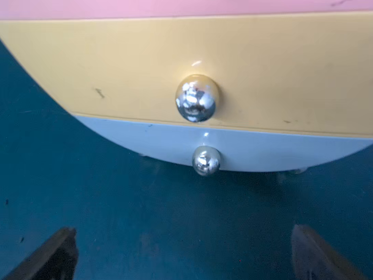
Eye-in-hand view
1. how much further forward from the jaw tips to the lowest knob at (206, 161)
5.9 centimetres or so.
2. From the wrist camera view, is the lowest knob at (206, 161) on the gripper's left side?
no
